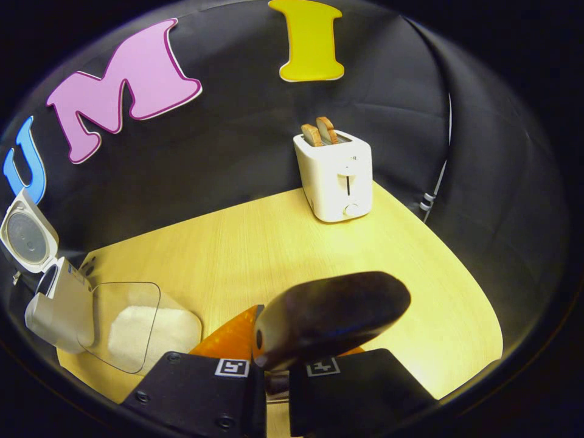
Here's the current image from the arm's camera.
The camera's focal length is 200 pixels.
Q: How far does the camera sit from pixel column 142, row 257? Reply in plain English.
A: Pixel column 142, row 257 is at a depth of 41.1 cm.
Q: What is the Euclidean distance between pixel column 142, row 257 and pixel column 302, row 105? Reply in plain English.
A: Measured point to point, pixel column 142, row 257 and pixel column 302, row 105 are 60.4 cm apart.
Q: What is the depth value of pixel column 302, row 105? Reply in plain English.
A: The camera sees pixel column 302, row 105 at a depth of 37.4 cm.
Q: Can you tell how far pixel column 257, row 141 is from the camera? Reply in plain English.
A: From the lens, pixel column 257, row 141 is about 40.4 cm away.
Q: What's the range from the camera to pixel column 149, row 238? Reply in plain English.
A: The camera's distance to pixel column 149, row 238 comes out to 47.9 cm.
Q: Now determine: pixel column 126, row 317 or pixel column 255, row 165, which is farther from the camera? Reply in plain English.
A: In terms of distance to the camera, between pixel column 126, row 317 and pixel column 255, row 165 the larger belongs to pixel column 255, row 165.
